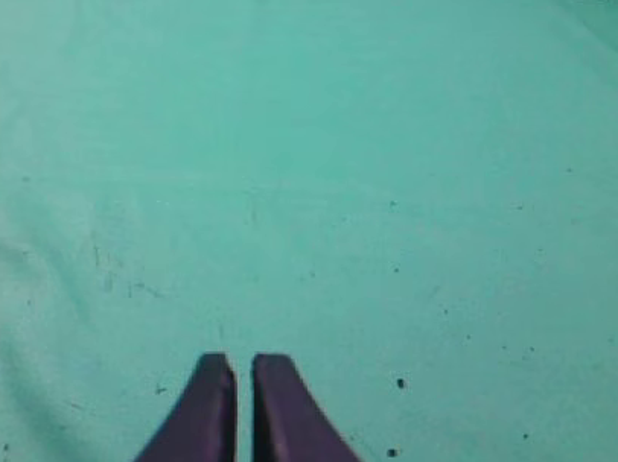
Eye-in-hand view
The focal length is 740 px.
<question>How do pixel (76, 0) and pixel (49, 170) compare, which is closer to the camera? Tell me briefly.</question>
<answer>Comparing how far pixel (76, 0) and pixel (49, 170) are from the camera, the nearer is pixel (49, 170).</answer>
<question>Give the 3D distance separating pixel (579, 382) and pixel (49, 170). I need it in centimeters. Tell me briefly.</question>
<answer>Between pixel (579, 382) and pixel (49, 170), the distance is 24.7 cm.</answer>
<question>Need to know if pixel (318, 175) is further from the camera than pixel (579, 382). Write 1 for yes and 0 for no.</question>
<answer>1</answer>
<question>Compute the depth of pixel (367, 96) in camera coordinates. I need it in centimeters. Tell me briefly.</question>
<answer>The camera sees pixel (367, 96) at a depth of 41.5 cm.</answer>
<question>Depth estimate for pixel (436, 178), please. I need it in centimeters. Tell me briefly.</question>
<answer>Relative to the camera, pixel (436, 178) sits at a depth of 36.3 cm.</answer>
<question>does pixel (293, 243) sit further than 15 cm away from the lens
Write 1 for yes and 0 for no.</question>
<answer>1</answer>
